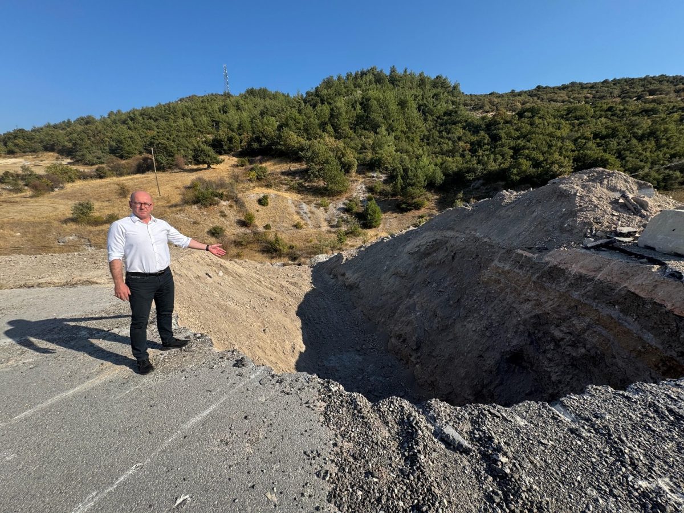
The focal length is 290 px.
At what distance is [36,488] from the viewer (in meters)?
2.12

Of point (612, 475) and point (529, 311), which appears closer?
point (612, 475)

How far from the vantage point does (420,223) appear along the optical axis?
22.2 meters

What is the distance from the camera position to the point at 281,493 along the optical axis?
217cm

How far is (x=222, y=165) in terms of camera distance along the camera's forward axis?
3422 centimetres

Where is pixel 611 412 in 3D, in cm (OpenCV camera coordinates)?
(270, 157, 286)

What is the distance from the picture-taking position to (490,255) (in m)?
7.41

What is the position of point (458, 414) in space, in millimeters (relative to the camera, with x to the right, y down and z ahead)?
(1217, 1646, 2979)

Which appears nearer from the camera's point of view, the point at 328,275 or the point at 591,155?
the point at 328,275

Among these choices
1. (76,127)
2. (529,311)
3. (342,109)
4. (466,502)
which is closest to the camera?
(466,502)

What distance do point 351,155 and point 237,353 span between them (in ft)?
101

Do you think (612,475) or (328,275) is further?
(328,275)

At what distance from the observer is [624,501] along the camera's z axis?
2.09 metres

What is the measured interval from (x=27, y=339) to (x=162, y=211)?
21512 mm

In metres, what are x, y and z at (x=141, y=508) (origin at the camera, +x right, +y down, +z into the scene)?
(-1.42, 1.79, 2.02)

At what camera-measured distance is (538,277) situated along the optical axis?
585 cm

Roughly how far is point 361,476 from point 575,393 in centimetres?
499

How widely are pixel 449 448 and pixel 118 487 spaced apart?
269 cm

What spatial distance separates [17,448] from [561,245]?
8.54m

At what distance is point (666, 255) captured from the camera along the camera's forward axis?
4.63 meters

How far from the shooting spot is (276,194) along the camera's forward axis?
26.8 meters

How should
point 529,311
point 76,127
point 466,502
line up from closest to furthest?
point 466,502 < point 529,311 < point 76,127

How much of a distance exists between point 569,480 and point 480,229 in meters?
7.31
